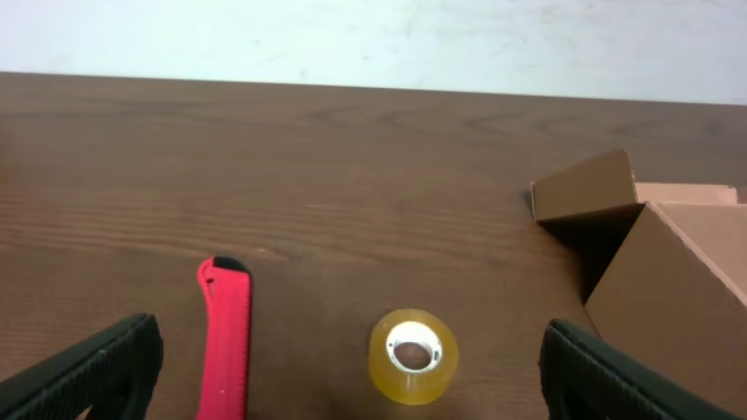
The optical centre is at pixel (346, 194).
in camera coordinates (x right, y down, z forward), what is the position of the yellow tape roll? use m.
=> [0.037, 0.111, 0.234]
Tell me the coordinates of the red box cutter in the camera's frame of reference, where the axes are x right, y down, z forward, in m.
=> [-0.089, 0.057, 0.290]
